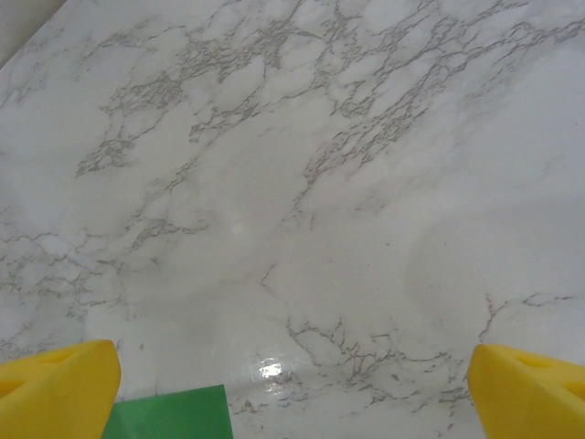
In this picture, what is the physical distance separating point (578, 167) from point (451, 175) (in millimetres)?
46

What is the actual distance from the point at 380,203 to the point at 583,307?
8.7 cm

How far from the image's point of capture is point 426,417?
0.495ft

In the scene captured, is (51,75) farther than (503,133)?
Yes

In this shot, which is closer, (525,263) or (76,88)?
(525,263)

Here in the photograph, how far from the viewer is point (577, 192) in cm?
13.8

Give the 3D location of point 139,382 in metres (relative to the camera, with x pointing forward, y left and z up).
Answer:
(0.225, 0.096, -0.101)

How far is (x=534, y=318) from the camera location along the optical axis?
139mm

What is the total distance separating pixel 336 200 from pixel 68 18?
0.310 meters

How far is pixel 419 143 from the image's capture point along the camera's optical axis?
167mm

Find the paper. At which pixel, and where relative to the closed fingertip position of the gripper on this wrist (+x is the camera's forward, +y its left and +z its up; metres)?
(169, 414), offset (0.118, 0.073, -0.078)

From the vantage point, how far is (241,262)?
20.2 centimetres

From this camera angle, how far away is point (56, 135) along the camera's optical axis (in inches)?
11.90

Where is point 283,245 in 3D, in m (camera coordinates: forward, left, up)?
(0.192, 0.004, -0.012)

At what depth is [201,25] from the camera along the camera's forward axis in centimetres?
24.1

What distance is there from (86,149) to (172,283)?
0.141m

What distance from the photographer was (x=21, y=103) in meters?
0.334

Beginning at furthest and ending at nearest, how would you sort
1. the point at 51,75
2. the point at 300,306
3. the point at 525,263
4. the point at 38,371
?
1. the point at 51,75
2. the point at 300,306
3. the point at 525,263
4. the point at 38,371
